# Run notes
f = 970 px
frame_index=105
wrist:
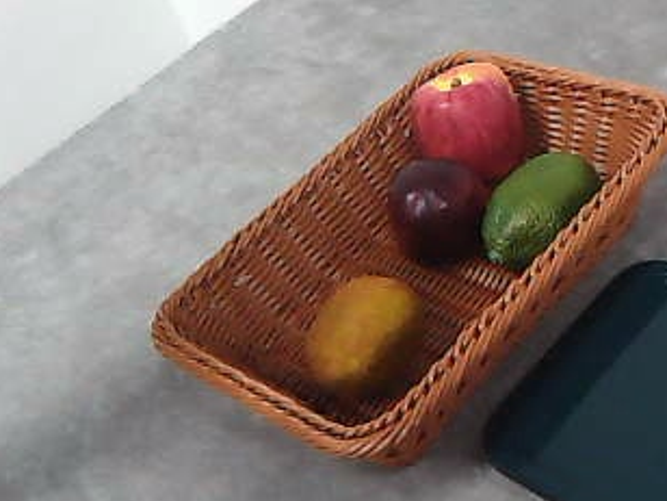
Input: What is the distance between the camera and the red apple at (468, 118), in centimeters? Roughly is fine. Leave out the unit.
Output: 58
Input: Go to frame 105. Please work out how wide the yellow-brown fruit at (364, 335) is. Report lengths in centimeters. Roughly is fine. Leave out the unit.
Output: 5
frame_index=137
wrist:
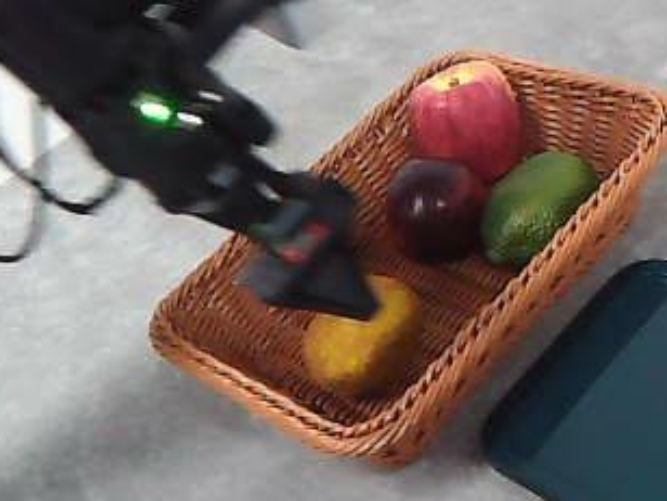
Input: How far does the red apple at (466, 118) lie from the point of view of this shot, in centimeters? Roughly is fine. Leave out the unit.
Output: 58
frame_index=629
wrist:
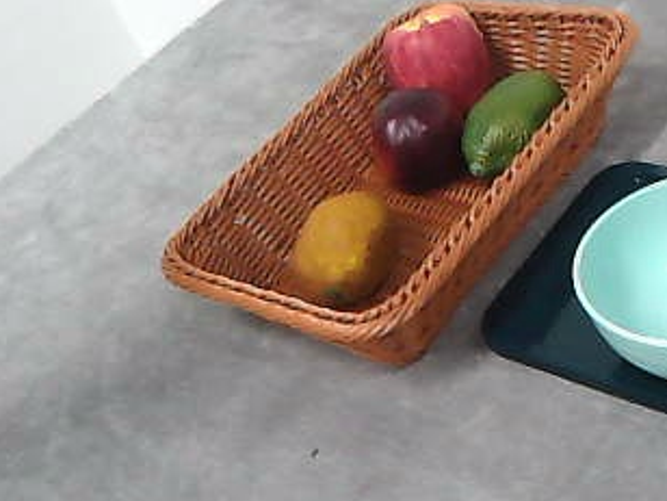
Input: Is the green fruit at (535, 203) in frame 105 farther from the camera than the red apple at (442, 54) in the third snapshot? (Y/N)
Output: N.
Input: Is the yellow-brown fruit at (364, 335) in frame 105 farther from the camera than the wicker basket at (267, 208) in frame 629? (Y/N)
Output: N.
